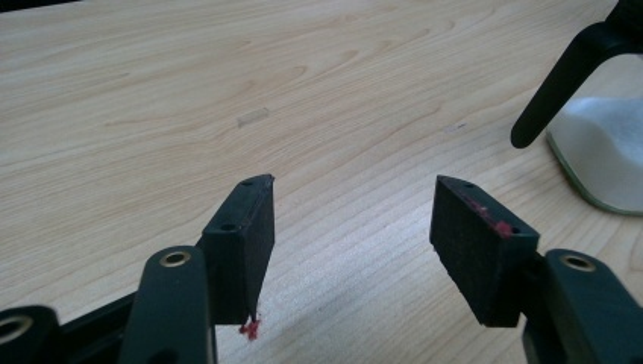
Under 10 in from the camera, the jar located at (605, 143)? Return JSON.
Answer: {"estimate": true}
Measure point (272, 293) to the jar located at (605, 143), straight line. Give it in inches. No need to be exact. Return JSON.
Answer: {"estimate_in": 6}
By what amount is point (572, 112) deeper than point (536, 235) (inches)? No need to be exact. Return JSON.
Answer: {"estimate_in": 4}
